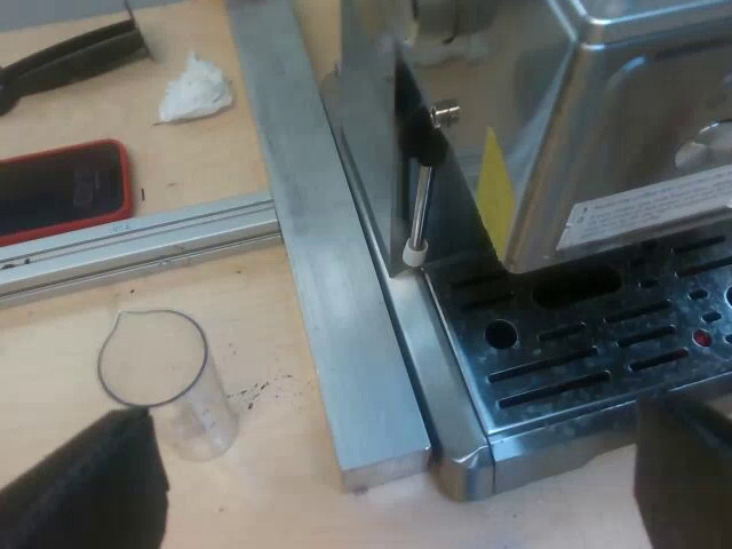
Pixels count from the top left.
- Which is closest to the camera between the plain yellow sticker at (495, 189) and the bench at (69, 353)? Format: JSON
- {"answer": "plain yellow sticker"}
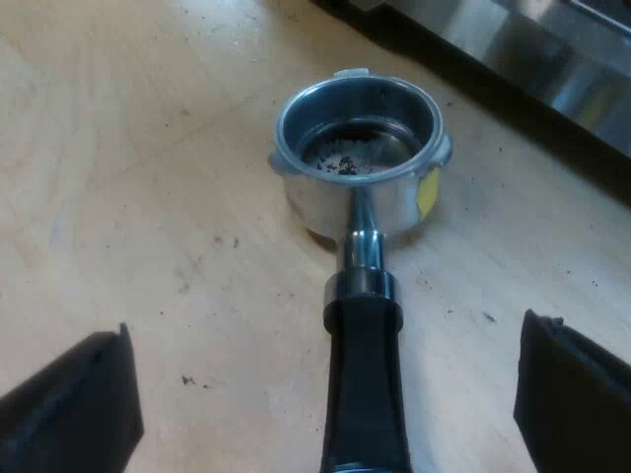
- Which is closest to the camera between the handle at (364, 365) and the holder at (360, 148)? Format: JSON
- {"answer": "handle"}
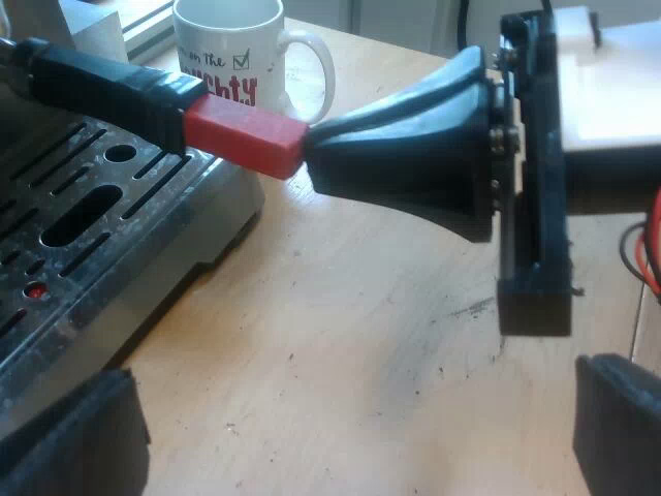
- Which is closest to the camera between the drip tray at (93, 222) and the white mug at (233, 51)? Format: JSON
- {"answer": "drip tray"}
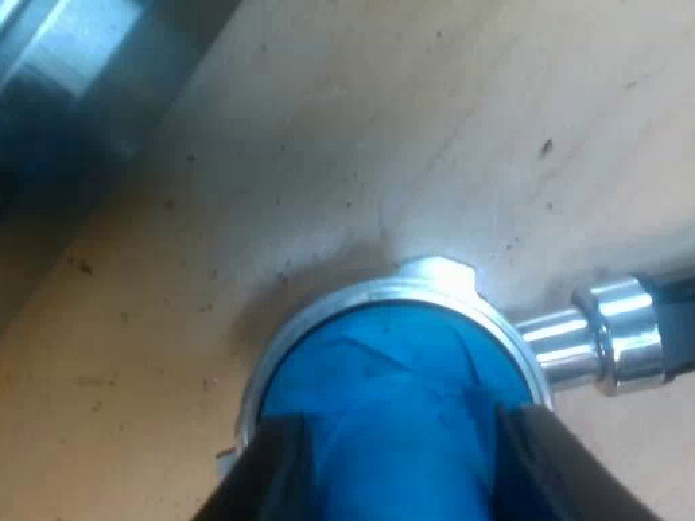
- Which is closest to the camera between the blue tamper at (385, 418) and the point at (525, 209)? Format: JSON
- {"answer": "blue tamper at (385, 418)"}
